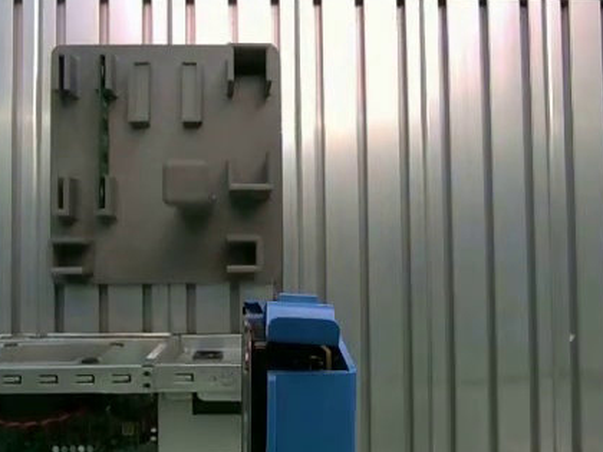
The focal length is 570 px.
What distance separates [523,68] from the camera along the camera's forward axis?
1.855 feet

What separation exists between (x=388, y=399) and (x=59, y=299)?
0.31 meters

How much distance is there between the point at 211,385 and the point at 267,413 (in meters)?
0.23

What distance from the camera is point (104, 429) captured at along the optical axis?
18.49 inches

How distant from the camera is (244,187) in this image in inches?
18.75

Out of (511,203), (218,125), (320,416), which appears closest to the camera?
(320,416)

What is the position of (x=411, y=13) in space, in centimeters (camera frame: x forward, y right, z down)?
(55.7, 10.3, -20.1)

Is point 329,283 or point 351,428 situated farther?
point 329,283

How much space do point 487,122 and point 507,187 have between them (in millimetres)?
64

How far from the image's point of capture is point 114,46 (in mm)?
511

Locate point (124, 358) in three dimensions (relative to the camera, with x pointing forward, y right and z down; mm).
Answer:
(362, -117, 87)

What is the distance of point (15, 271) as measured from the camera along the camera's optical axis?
49.0 cm

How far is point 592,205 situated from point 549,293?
94 mm

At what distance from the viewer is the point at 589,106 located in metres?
0.57

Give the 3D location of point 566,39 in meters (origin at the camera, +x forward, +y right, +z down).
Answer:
(0.573, 0.253, -0.178)

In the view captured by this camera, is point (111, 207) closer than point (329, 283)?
Yes

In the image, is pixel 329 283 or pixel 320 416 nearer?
pixel 320 416

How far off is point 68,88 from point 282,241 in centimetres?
23.1

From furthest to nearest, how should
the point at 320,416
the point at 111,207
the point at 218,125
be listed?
the point at 218,125 → the point at 111,207 → the point at 320,416

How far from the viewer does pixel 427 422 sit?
1.721 ft

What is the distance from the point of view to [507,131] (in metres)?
0.56

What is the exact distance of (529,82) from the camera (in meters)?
0.56

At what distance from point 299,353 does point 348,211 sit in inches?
16.14
